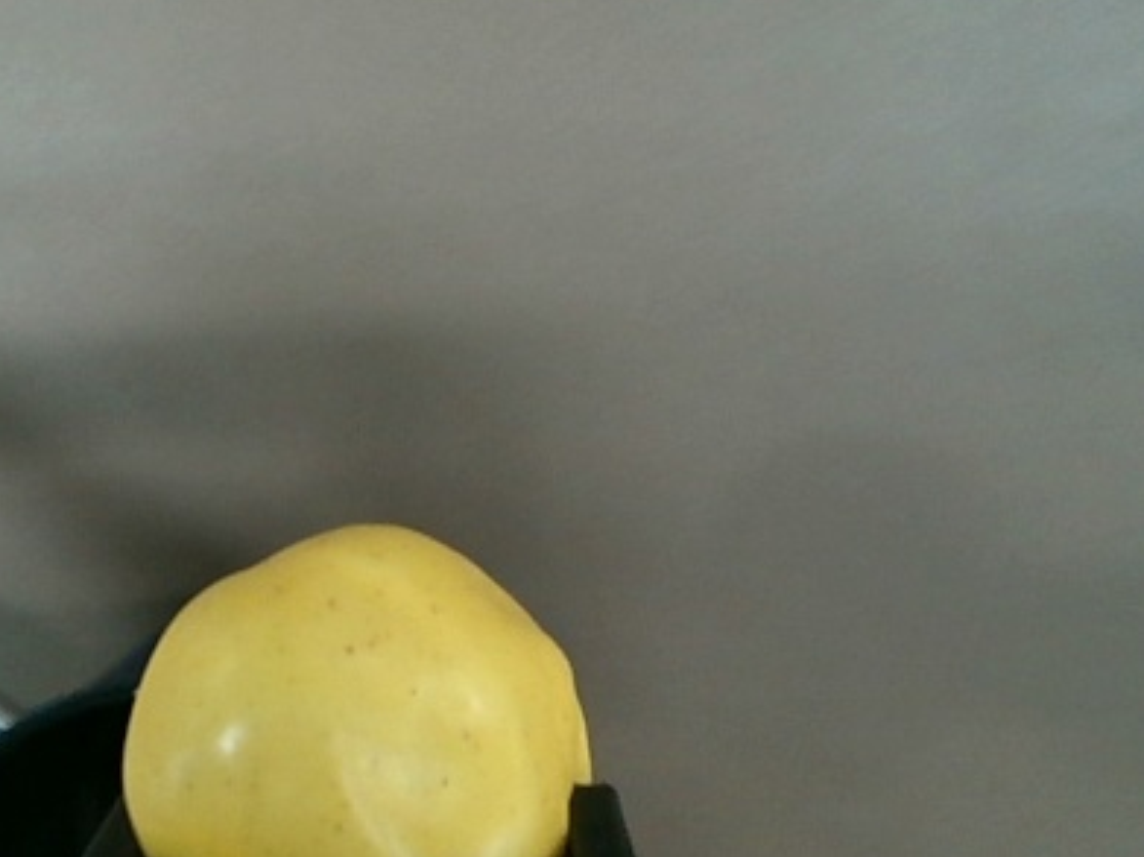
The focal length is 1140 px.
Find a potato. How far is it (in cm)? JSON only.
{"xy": [355, 753], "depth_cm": 12.2}
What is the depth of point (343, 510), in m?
0.311
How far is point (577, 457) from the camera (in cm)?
29.7
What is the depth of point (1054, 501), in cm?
27.8
